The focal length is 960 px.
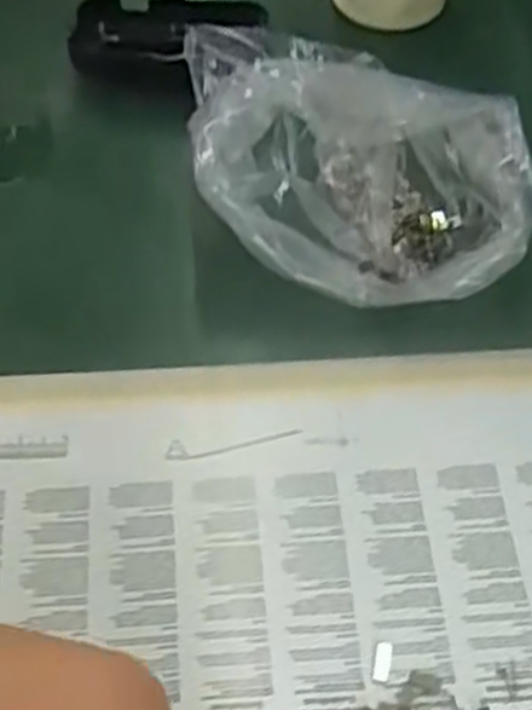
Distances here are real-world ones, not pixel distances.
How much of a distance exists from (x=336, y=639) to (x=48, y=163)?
0.989 feet

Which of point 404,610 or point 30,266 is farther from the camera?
point 30,266

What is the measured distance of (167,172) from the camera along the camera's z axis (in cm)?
51.4

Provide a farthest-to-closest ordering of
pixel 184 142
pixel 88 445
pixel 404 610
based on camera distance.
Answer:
pixel 184 142 > pixel 88 445 > pixel 404 610

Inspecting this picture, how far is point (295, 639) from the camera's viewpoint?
366mm

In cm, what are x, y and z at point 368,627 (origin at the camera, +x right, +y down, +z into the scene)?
(4.0, 10.7, 37.0)

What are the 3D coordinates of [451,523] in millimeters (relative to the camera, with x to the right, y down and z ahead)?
(78, 71, 398)

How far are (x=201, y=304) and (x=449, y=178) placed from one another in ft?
0.513

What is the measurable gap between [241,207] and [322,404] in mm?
98

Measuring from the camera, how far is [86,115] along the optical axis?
537mm

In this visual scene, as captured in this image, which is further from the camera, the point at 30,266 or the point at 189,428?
the point at 30,266

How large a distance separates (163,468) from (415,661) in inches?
5.16

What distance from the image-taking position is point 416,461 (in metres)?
0.414

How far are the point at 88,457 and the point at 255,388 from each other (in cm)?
8.1

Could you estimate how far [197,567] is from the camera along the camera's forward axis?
381 mm

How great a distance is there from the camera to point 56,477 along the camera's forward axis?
405 mm

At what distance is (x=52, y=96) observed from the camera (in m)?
0.535

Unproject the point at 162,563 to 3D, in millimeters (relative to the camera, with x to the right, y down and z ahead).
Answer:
(-42, 84, 382)

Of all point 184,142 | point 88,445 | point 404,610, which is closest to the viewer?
point 404,610

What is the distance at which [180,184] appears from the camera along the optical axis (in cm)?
51.6

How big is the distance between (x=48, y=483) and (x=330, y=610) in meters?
0.130

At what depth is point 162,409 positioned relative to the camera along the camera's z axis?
0.424 metres

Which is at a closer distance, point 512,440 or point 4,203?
point 512,440
